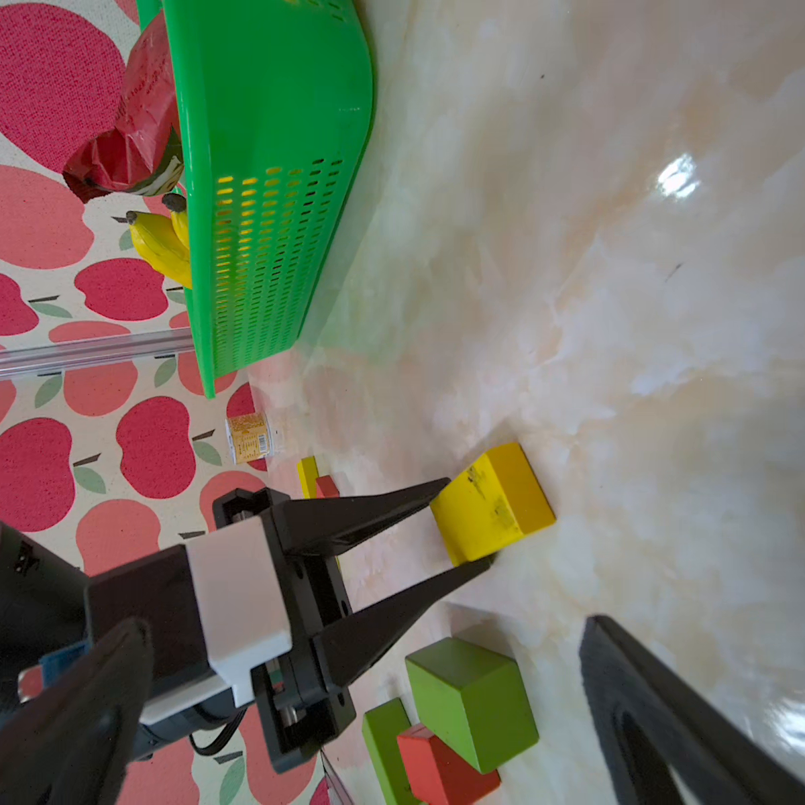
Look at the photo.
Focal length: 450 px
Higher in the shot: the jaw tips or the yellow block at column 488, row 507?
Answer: the yellow block at column 488, row 507
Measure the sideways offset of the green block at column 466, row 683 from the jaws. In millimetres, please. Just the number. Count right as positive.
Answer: +44
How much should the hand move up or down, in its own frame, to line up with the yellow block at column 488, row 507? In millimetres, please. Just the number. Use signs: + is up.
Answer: -29
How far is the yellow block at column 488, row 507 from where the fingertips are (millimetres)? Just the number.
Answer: 94
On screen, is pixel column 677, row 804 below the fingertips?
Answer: yes
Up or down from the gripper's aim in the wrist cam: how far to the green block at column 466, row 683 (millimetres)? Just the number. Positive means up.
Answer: -100
